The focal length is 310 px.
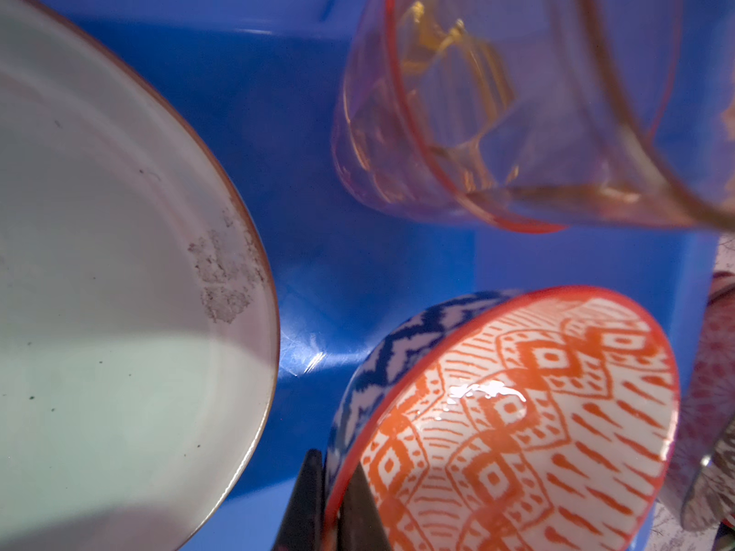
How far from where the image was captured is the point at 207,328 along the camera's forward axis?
0.113 metres

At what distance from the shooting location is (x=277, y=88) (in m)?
0.138

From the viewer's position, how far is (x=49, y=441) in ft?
0.324

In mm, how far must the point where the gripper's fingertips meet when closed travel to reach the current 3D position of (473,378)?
65

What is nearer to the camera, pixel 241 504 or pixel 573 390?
pixel 573 390

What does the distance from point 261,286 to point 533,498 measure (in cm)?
13.1

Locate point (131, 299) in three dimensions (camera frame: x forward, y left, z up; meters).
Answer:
(0.103, 0.086, -0.008)

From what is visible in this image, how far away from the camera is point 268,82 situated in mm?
137

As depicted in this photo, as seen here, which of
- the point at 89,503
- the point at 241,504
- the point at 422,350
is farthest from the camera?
the point at 241,504

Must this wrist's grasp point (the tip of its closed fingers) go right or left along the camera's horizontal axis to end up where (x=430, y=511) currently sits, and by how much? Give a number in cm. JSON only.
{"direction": "right", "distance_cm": 3.7}

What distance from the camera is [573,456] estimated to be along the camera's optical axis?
12.2cm

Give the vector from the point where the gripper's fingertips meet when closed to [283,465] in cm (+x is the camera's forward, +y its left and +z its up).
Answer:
(7.9, 3.7, -4.8)

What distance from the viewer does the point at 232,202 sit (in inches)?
3.93

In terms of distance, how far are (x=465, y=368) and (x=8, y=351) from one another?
0.536ft

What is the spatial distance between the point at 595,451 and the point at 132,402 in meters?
0.173

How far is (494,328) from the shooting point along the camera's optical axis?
112 millimetres

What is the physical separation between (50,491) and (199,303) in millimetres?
87

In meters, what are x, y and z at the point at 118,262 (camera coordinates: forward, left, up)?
(0.099, 0.088, 0.004)

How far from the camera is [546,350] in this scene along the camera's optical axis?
113 millimetres

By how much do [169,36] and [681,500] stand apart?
0.898ft

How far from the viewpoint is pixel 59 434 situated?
0.100m

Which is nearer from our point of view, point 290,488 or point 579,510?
point 579,510

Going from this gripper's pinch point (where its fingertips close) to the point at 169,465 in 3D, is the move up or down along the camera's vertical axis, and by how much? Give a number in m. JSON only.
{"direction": "down", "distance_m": 0.018}

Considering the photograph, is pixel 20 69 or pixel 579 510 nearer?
pixel 20 69

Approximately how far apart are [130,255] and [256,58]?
95 mm

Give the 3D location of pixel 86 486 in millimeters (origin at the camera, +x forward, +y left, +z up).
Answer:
(104, 109, -76)

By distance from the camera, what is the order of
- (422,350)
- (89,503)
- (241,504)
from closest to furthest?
(422,350)
(89,503)
(241,504)
